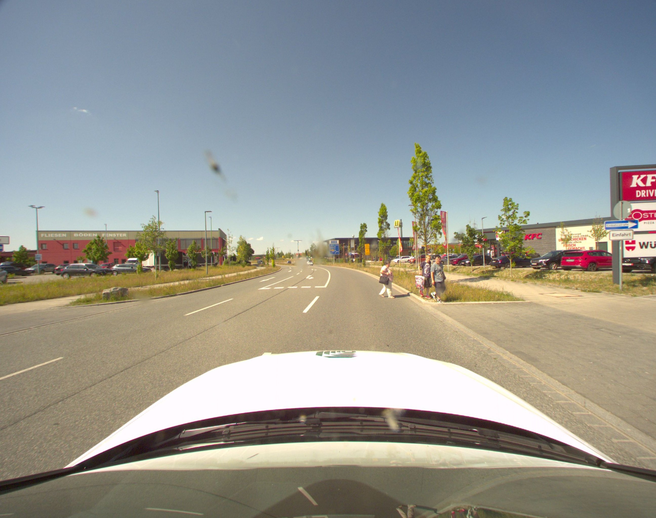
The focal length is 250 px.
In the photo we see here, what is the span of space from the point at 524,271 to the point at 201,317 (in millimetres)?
25702

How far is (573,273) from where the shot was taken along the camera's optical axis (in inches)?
698

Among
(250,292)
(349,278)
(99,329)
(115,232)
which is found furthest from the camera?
(115,232)

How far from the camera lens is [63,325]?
6.84 metres

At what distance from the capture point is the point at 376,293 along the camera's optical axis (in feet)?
34.8

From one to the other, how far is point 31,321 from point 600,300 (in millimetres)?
16781

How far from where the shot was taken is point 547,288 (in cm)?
955

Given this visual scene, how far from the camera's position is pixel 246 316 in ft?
21.8

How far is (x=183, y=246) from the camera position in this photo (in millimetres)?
78440

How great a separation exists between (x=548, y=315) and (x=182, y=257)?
46.5 m

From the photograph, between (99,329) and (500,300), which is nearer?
(99,329)

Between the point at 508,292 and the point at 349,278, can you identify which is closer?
the point at 508,292

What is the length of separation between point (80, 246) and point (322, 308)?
313 ft

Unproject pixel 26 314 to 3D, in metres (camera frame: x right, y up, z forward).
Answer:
(-10.49, -1.94, 8.41)

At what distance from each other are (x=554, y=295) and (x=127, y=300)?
16.7 meters

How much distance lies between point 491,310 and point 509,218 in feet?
51.3

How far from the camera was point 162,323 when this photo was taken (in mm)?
6349

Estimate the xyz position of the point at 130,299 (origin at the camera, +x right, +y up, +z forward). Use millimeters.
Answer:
(-9168, -1863, 11152)

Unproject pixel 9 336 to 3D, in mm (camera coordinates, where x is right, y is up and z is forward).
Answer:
(-7863, -1897, 5973)

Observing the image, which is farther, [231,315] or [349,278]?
[349,278]

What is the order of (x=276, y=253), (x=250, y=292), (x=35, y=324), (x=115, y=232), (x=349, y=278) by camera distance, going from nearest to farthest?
(x=35, y=324)
(x=250, y=292)
(x=349, y=278)
(x=276, y=253)
(x=115, y=232)

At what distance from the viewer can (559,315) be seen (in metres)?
5.69

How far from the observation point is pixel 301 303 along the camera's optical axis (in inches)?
333
